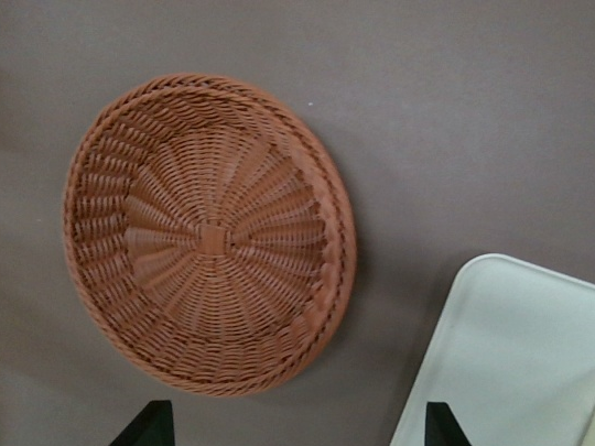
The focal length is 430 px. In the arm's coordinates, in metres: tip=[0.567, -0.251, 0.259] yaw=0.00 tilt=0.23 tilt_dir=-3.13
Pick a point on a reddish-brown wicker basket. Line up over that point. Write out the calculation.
Reddish-brown wicker basket: at (211, 239)
Going straight down, the gripper lands at: (381, 280)
Error right in the picture ≈ -0.171 m
Error up in the picture ≈ 0.039 m
Picture right, in the arm's axes = (cos(yaw), sin(yaw)) = (cos(0.00), sin(0.00)) = (1.000, 0.000)
Picture up, in the arm's axes = (-sin(yaw), cos(yaw)) = (0.000, 1.000)
Move = error right × picture right + error up × picture up = -0.171 × (1.000, 0.000) + 0.039 × (0.000, 1.000) = (-0.171, 0.039) m
New position = tip + move = (0.567, -0.251) + (-0.171, 0.039) = (0.396, -0.212) m
Length of the move = √((-0.171)² + 0.039²) = 0.175 m
Already lined up (within 0.02 m)? 0.175 ≥ 0.02, so no
